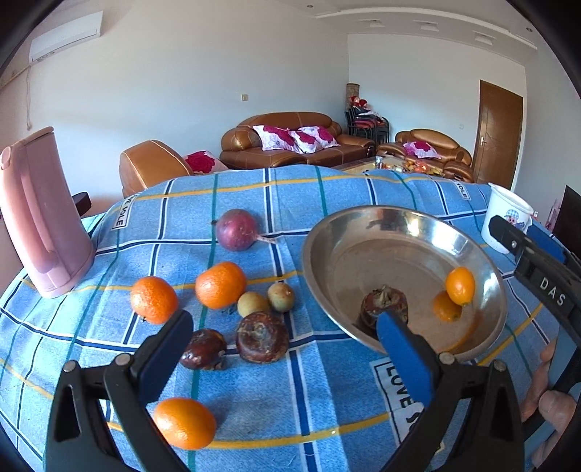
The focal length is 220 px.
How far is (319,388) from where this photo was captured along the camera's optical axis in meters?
0.132

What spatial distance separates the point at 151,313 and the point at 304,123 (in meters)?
3.171

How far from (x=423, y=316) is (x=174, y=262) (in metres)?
0.282

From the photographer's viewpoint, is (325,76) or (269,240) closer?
(269,240)

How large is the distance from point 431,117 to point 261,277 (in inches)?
167.58

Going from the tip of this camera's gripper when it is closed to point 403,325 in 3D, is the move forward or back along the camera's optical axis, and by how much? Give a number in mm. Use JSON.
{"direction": "back", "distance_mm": 47}

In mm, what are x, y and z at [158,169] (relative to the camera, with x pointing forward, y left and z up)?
(986, 660, 418)

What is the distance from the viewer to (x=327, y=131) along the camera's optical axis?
2774 millimetres

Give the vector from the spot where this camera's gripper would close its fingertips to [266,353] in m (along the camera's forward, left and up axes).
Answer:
(0.014, 0.012, -0.039)

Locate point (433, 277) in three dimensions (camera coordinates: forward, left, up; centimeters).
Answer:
(22.1, -17.8, -3.5)

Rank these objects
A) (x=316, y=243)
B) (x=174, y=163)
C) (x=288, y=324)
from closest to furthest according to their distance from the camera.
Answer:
(x=288, y=324), (x=316, y=243), (x=174, y=163)

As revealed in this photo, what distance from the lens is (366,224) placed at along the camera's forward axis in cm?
28.1

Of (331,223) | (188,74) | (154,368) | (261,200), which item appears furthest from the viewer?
(188,74)

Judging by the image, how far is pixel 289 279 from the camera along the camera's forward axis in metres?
0.229

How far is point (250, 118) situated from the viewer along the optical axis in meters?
2.386

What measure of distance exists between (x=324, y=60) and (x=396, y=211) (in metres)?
4.099

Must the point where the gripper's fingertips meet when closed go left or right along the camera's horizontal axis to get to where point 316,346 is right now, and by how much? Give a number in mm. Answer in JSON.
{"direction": "right", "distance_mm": 25}

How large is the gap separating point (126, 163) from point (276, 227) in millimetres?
1326

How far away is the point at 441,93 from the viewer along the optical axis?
235.4cm

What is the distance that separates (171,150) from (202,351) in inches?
50.90

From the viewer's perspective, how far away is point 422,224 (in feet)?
0.882

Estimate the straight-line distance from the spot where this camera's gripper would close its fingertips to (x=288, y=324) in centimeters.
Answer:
6.4

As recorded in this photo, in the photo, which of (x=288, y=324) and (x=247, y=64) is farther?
(x=247, y=64)

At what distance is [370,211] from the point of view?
0.921ft

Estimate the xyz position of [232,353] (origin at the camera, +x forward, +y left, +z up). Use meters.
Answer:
(0.163, 0.042, -0.085)

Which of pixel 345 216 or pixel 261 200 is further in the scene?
pixel 261 200

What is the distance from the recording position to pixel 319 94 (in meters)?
3.040
